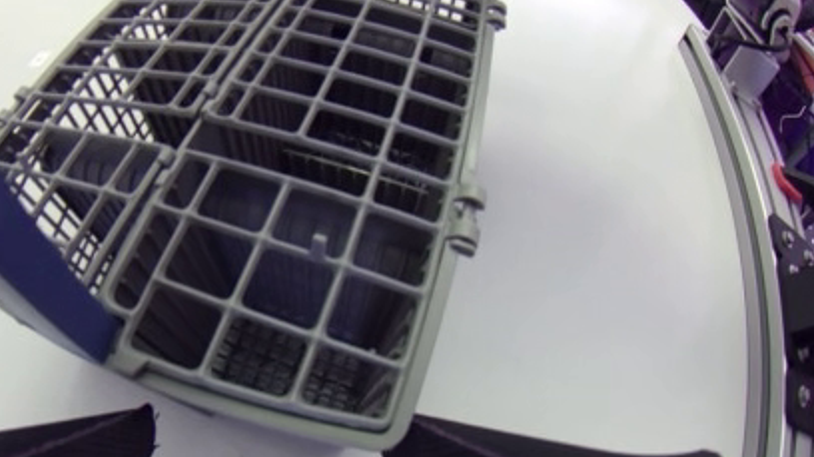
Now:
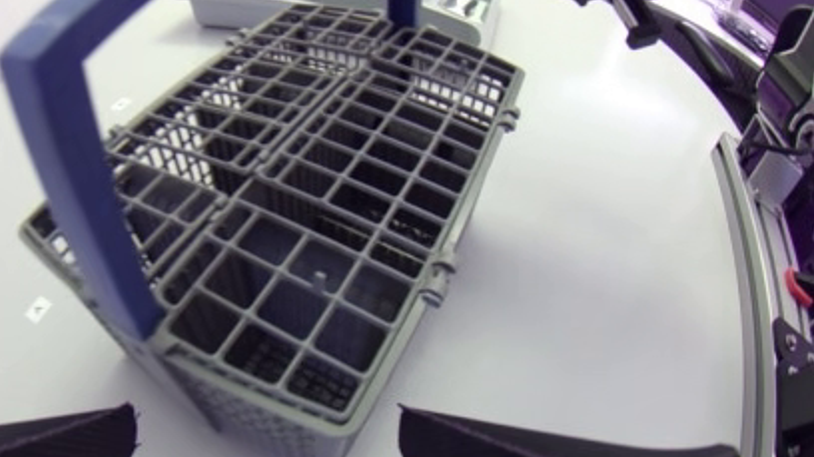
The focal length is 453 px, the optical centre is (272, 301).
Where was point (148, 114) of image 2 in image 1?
[59, 66]
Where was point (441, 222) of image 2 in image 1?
[450, 144]
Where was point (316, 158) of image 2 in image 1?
[278, 83]
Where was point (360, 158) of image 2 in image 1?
[333, 76]
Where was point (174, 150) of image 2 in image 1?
[98, 103]
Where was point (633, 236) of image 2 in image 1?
[616, 133]
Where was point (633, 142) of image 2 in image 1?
[599, 37]
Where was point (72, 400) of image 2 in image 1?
[39, 397]
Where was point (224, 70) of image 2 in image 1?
out of view
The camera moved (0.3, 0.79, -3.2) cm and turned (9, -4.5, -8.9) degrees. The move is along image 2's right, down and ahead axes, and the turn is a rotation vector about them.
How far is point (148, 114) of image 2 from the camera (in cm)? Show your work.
In image 1: (59, 66)
Lens distortion: too large to triangulate
Depth ≈ 18.5 cm
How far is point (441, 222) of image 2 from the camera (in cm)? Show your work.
In image 1: (450, 144)
Lens distortion: too large to triangulate
Depth ≈ 14.0 cm
